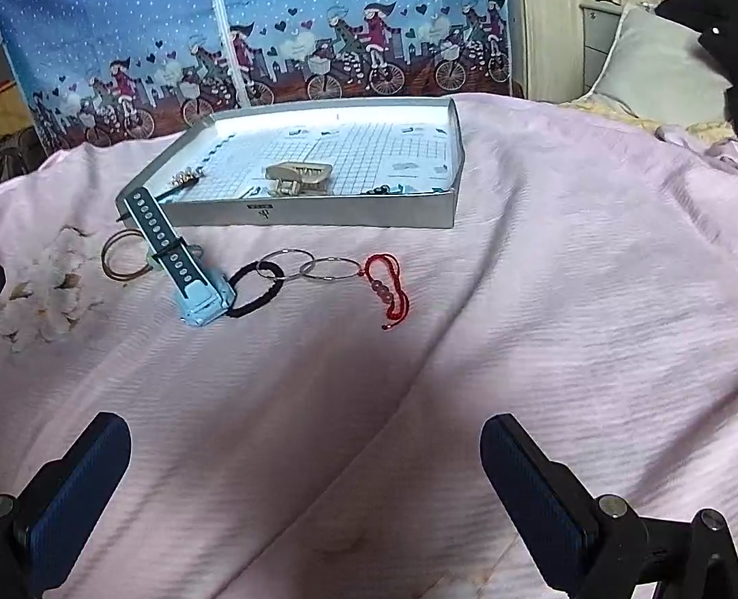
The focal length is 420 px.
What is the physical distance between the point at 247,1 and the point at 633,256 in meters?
1.040

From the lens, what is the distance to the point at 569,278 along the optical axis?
0.269 meters

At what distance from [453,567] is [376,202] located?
26.0 cm

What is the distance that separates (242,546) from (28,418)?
170 millimetres

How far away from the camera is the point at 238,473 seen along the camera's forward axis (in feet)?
0.610

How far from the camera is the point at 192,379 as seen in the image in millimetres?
236

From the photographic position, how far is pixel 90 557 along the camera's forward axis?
14.1 cm

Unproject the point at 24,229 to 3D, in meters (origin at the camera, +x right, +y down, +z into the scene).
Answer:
(-0.434, -0.091, 0.396)

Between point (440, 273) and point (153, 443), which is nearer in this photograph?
point (153, 443)

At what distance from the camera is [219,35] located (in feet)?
2.902

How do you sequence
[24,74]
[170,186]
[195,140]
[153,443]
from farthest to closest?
[24,74] → [195,140] → [170,186] → [153,443]

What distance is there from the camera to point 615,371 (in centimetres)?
20.4

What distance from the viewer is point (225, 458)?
19.3cm

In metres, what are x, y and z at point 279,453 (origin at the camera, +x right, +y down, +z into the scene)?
(-0.042, 0.077, 0.195)

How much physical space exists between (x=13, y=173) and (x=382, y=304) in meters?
1.481

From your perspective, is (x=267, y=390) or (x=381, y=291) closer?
(x=267, y=390)

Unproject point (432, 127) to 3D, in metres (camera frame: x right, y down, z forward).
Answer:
(0.083, -0.210, 0.484)

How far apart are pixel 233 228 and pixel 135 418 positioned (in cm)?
21.1

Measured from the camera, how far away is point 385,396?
0.218m

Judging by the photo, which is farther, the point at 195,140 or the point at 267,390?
the point at 195,140

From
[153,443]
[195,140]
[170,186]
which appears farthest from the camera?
[195,140]

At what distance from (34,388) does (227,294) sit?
16.2cm

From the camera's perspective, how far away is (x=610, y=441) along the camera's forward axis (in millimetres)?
174
